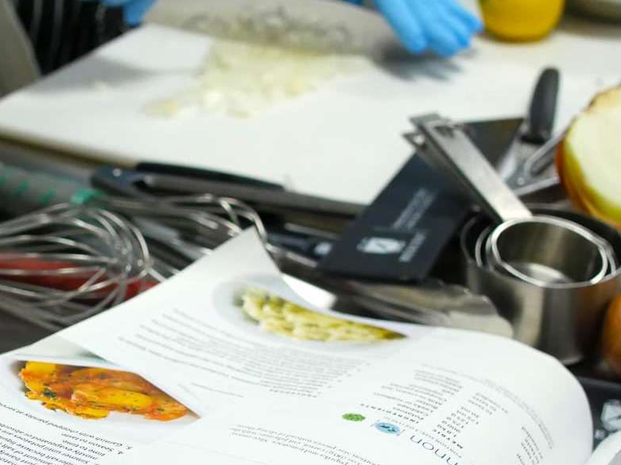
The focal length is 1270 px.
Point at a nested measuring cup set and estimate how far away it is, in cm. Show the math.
Pixel: (529, 251)
Edge pixels: (414, 118), (595, 334)
Span in pixels = √((595 − 414)² + (334 − 118)²) = 282 px
Physical span ≈ 13.4 cm
Depth = focal length × physical span ÷ span in pixels = 1270 × 13.4 ÷ 282 = 60.3 cm
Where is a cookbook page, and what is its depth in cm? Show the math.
Pixel: (357, 377)
Edge pixels: (61, 334), (586, 453)
Span in pixels = √((586 − 61)² + (453 − 334)²) = 538 px
Physical span ≈ 21.4 cm
Depth = focal length × physical span ÷ span in pixels = 1270 × 21.4 ÷ 538 = 50.5 cm
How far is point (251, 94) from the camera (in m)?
0.842
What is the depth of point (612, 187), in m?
0.625
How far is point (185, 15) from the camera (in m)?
0.950
